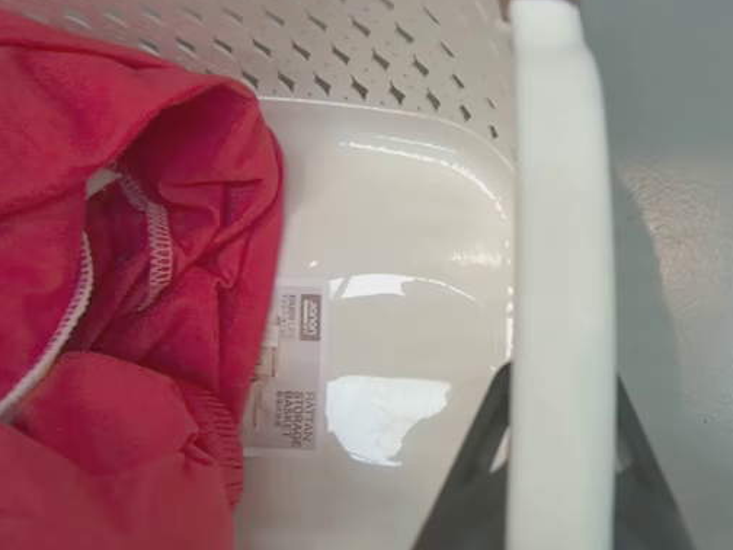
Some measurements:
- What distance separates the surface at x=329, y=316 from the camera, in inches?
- Roughly 9.1 inches.
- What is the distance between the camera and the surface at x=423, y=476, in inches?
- Roughly 8.4 inches.
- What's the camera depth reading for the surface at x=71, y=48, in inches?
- Roughly 9.0 inches.
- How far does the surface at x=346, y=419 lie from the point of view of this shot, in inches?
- Roughly 8.8 inches.
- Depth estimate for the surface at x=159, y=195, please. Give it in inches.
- Roughly 9.3 inches.
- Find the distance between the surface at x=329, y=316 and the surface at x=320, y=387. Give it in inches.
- Roughly 0.9 inches.
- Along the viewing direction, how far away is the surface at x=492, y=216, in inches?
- Roughly 8.6 inches.
